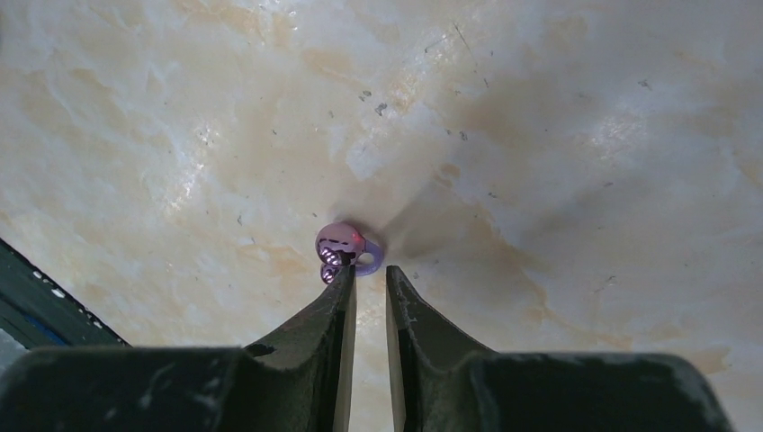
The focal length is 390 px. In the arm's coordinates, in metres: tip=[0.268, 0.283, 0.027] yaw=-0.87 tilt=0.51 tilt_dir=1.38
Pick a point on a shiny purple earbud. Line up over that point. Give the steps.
Shiny purple earbud: at (343, 245)
Going straight down, the gripper lands at: (377, 262)
Error right in the picture ≈ -0.011 m
Error up in the picture ≈ 0.010 m
Picture right, in the arm's axes = (cos(yaw), sin(yaw)) = (cos(-0.87), sin(-0.87)) = (0.645, -0.764)
Picture up, in the arm's axes = (-sin(yaw), cos(yaw)) = (0.764, 0.645)
Move = error right × picture right + error up × picture up = -0.011 × (0.645, -0.764) + 0.010 × (0.764, 0.645) = (0.001, 0.015) m
Goal = tip + move = (0.268, 0.283) + (0.001, 0.015) = (0.269, 0.298) m
Length of the move = √(0.001² + 0.015²) = 0.015 m
Lined up before moving (within 0.02 m)? 0.015 < 0.02, so yes
